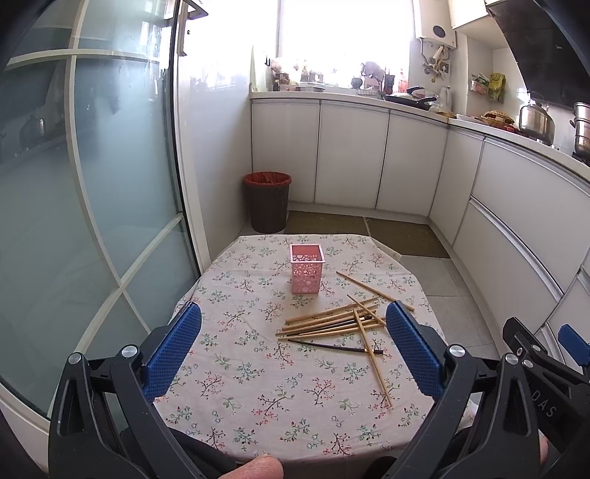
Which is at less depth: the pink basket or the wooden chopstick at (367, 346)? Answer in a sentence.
The wooden chopstick is nearer the lens.
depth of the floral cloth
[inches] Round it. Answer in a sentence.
It's 13 in away.
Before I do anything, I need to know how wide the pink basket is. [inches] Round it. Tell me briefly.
Around 3 in, I'd say.
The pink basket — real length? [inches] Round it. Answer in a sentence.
I'd say 5 in.
